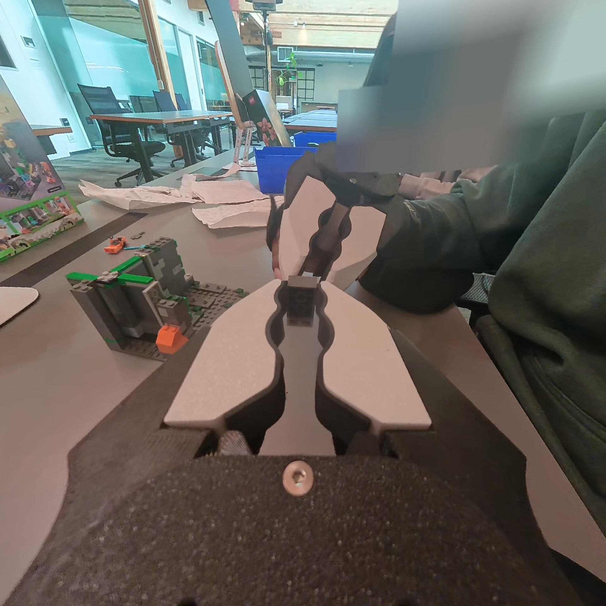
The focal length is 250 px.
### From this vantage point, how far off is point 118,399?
Around 8.5 inches.

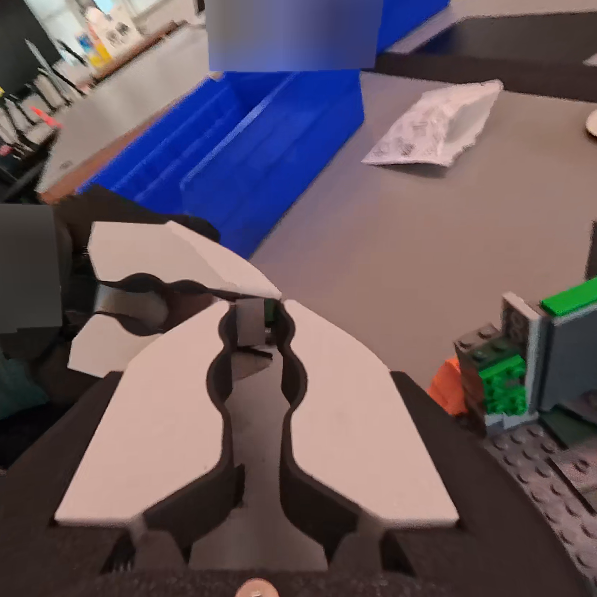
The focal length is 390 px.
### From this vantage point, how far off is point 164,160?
Around 19.8 inches.

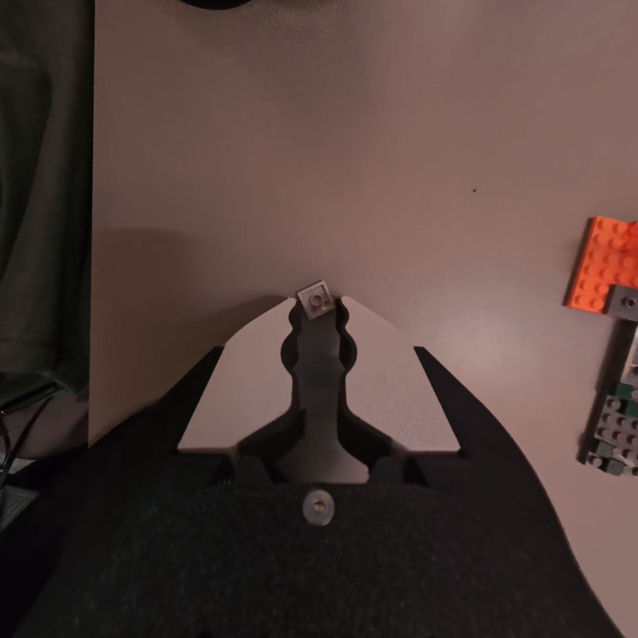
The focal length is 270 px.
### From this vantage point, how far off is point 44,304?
Around 5.5 inches.

